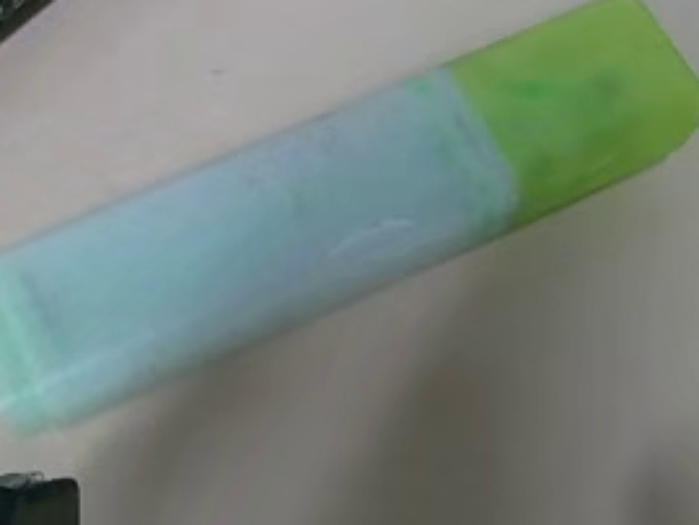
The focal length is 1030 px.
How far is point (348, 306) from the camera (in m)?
0.15
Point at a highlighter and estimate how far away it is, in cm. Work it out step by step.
Position in the image: (495, 140)
Edges: (295, 129), (367, 293)
Apparent size = sqrt((367 - 295)^2 + (293 - 129)^2) = 179 px
True size: about 2.5 cm
Depth = focal length * true size / apparent size = 1030 * 2.5 / 179 = 14.4 cm
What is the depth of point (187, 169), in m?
0.15
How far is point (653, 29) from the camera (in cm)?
15.8
